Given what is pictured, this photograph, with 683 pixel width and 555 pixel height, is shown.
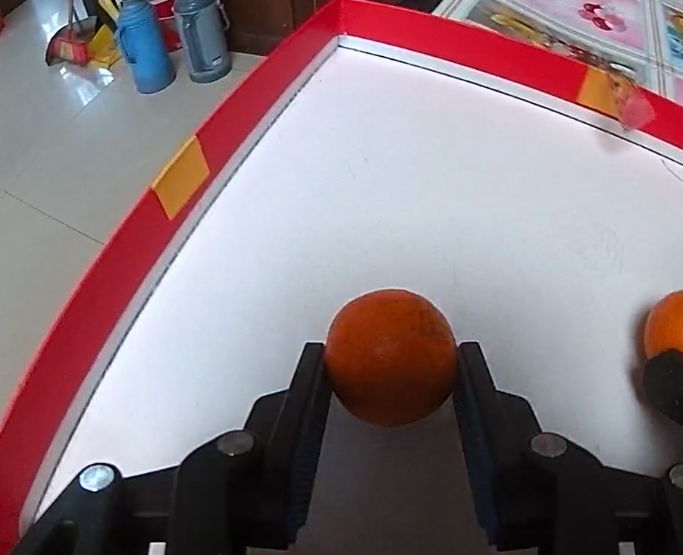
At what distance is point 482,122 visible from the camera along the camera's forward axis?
188 millimetres

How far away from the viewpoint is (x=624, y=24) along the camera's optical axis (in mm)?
265

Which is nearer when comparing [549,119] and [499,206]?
[499,206]

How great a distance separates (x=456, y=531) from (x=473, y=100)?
175 millimetres

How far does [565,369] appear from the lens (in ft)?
0.429

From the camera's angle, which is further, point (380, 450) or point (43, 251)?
point (43, 251)

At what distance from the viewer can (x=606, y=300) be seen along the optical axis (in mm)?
143

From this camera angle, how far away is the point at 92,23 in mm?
1607

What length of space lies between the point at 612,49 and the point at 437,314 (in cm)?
26.0

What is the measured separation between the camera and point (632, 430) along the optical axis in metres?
0.119

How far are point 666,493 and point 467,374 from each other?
0.053 metres

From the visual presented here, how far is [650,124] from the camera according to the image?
17.6 cm

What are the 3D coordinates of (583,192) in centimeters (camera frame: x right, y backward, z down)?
(9.8, -16.8, -3.3)

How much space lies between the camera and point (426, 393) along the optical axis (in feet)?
0.340

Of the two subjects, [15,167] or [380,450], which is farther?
[15,167]

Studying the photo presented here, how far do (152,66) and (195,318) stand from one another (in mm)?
1525

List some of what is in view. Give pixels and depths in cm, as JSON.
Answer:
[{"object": "red-rimmed tray", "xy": [454, 32], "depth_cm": 18.9}, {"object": "orange", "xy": [391, 366], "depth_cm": 10.2}]

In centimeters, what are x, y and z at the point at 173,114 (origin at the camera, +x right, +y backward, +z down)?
(-55.2, -136.7, -51.1)
